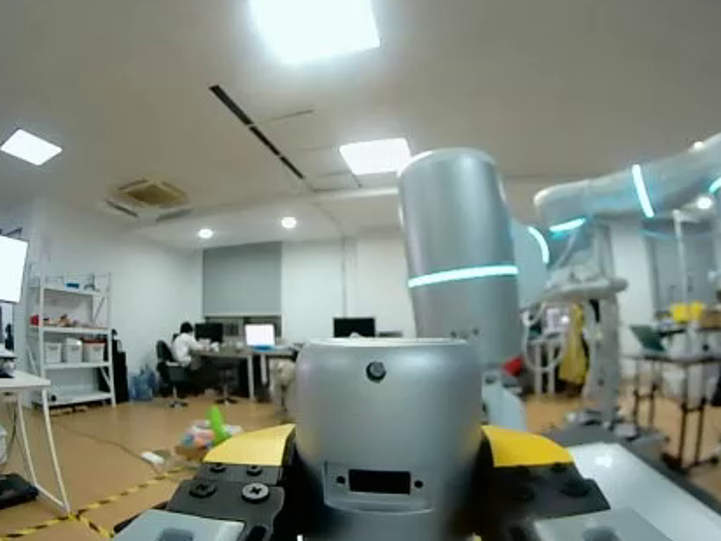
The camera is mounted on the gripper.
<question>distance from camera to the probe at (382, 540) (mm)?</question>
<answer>approx. 70 mm</answer>
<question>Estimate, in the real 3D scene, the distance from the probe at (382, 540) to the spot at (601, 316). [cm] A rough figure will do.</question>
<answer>approx. 237 cm</answer>
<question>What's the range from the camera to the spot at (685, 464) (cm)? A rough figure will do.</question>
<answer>approx. 132 cm</answer>
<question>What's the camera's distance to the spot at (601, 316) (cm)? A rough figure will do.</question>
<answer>approx. 192 cm</answer>
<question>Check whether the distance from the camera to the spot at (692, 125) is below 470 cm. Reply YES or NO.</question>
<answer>YES</answer>
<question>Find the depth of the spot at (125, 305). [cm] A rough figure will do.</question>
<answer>approx. 448 cm</answer>
